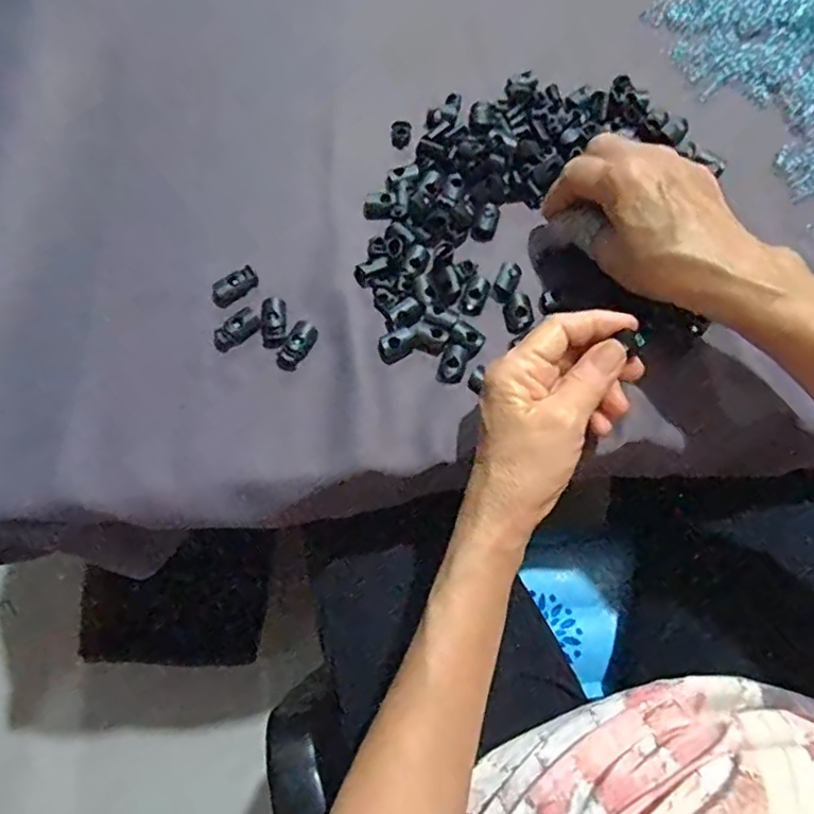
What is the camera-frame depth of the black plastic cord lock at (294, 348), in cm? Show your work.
Edge pixels: (312, 324), (280, 368)
Actual size parallel to the image plane ≈ 3.3 cm
Apparent size = √((312 - 280)² + (368 - 324)²) = 54 px
Focal length ≈ 630 px
Distance from the camera = focal length · actual size / apparent size = 630 · 3.3 / 54 = 38.5 cm
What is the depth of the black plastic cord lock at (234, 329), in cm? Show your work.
Edge pixels: (215, 346), (258, 313)
Actual size parallel to the image plane ≈ 3.3 cm
Apparent size = √((258 - 215)² + (346 - 313)²) = 54 px
Distance from the camera = focal length · actual size / apparent size = 630 · 3.3 / 54 = 38.5 cm
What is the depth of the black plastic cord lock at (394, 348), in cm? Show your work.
Edge pixels: (379, 355), (415, 335)
Actual size parallel to the image plane ≈ 2.5 cm
Apparent size = √((415 - 379)² + (355 - 335)²) = 41 px
Distance from the camera = focal length · actual size / apparent size = 630 · 2.5 / 41 = 38.4 cm
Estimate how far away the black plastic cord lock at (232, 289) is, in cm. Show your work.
Edge pixels: (212, 300), (255, 273)
Actual size parallel to the image plane ≈ 3.1 cm
Apparent size = √((255 - 212)² + (300 - 273)²) = 51 px
Distance from the camera = focal length · actual size / apparent size = 630 · 3.1 / 51 = 38.3 cm
